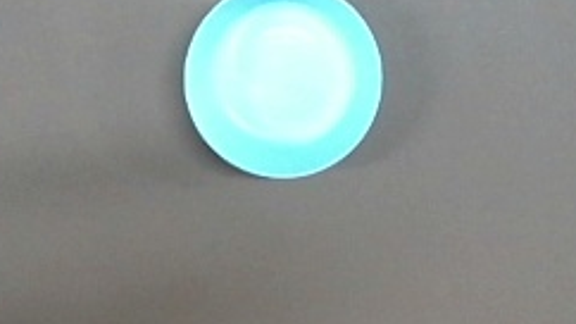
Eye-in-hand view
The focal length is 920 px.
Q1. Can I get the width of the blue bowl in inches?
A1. Around 4.9 in.

